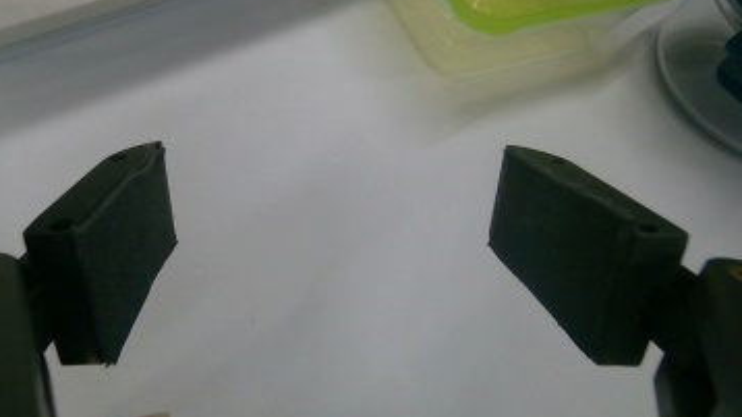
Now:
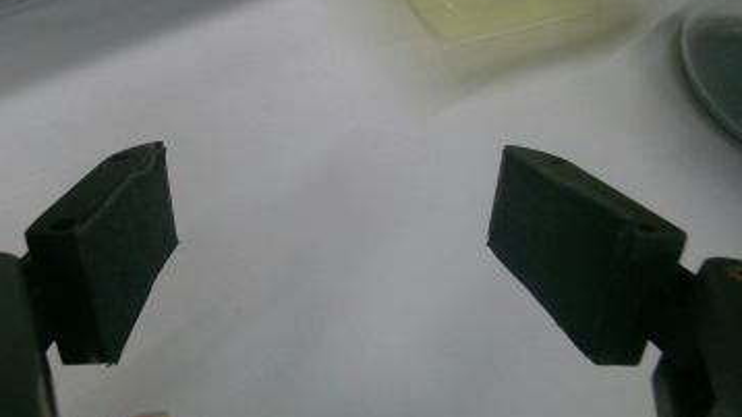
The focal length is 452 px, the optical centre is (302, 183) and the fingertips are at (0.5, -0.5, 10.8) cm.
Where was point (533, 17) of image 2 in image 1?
[528, 55]
